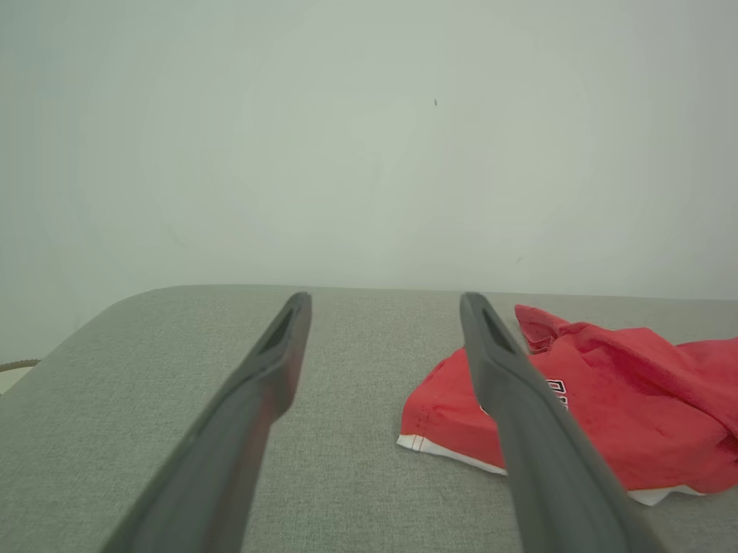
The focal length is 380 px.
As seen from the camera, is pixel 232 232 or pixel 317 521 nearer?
pixel 317 521

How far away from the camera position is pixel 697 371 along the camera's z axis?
0.246 meters

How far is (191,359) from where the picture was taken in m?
0.337

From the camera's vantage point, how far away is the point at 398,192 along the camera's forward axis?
57.9cm

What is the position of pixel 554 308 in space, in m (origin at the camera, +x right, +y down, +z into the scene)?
(0.232, 0.040, 0.456)

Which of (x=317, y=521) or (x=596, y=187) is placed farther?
(x=596, y=187)

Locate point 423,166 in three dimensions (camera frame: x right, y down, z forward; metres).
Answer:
(0.082, -0.167, 0.568)

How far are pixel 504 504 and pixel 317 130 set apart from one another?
50.3cm

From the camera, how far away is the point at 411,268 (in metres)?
0.623

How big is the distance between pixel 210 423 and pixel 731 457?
0.305 meters

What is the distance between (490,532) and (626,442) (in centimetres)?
10.0

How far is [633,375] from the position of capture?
25.4cm

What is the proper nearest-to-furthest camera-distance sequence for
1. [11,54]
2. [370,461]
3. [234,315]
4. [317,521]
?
[317,521] < [370,461] < [234,315] < [11,54]

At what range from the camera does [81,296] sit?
61.0cm

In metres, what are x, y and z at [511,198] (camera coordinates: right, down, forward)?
(0.227, -0.125, 0.591)

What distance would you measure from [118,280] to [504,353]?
0.680 m

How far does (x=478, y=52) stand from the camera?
0.519 metres

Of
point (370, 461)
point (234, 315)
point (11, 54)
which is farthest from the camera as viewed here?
point (11, 54)

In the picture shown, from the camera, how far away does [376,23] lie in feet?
1.647

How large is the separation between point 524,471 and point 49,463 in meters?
0.311

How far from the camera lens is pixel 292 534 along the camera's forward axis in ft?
0.659

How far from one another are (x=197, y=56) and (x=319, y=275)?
0.345 m

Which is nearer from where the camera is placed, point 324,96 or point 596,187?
point 324,96
